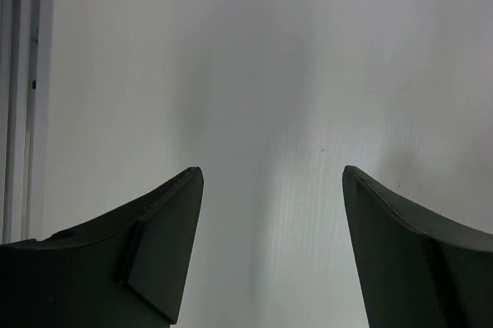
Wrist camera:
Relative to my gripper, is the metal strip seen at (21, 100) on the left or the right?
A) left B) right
A) left
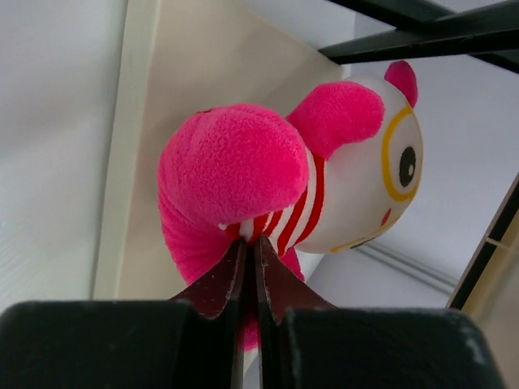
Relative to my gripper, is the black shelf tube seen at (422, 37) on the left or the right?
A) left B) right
B) right
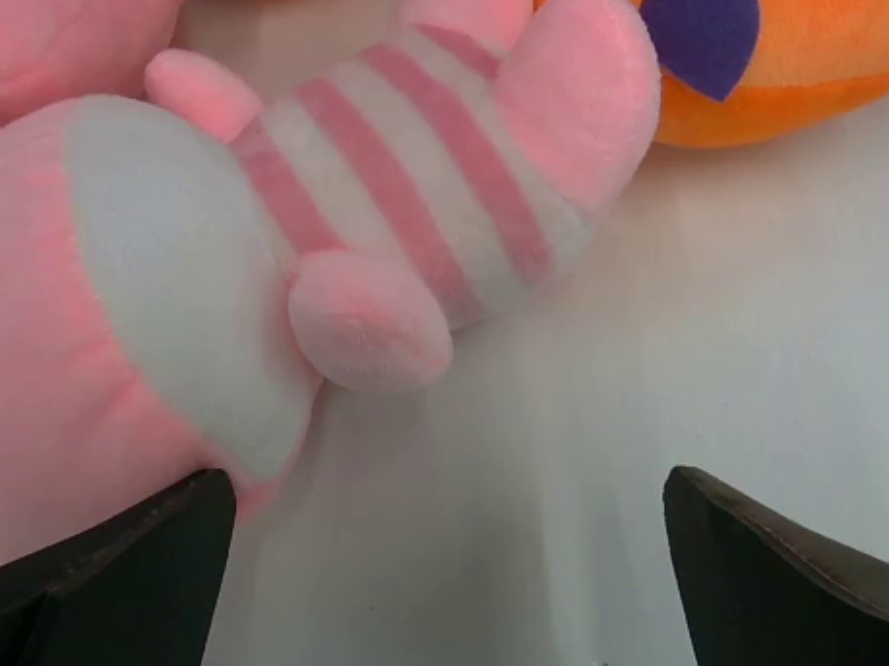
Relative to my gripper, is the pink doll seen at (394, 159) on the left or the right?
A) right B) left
B) left
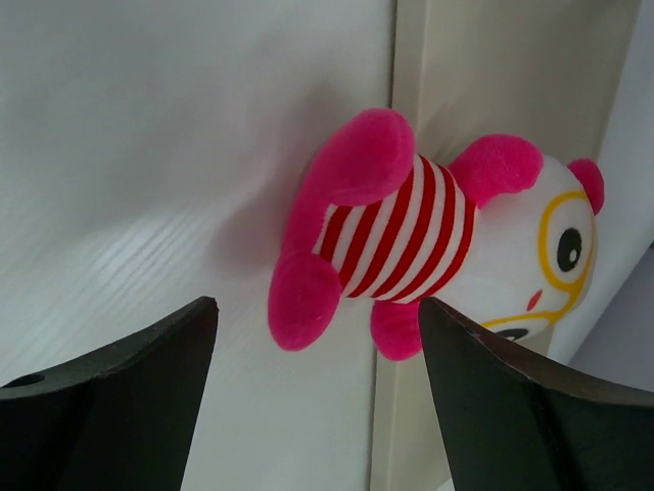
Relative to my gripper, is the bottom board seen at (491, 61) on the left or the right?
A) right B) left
A) right
